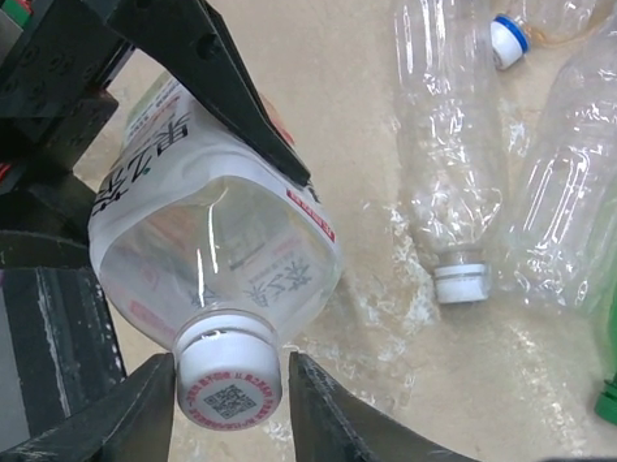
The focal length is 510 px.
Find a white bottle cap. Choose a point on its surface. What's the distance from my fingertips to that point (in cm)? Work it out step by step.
Where the fingertips would meet: at (229, 365), depth ≈ 14.9 cm
White bottle cap: at (508, 40), depth ≈ 32.4 cm
Ahead = object depth - fingertip depth = 32.4 - 14.9 = 17.5 cm
Right of the fingertips ≈ 17.7 cm
Down from the fingertips ≈ -18.6 cm
Straight-line distance = sqrt(ahead^2 + right^2 + down^2) = sqrt(17.5^2 + 17.7^2 + (-18.6)^2) = 31.1 cm
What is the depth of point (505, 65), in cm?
33.5
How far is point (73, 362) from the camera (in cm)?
45.8
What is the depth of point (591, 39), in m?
0.304
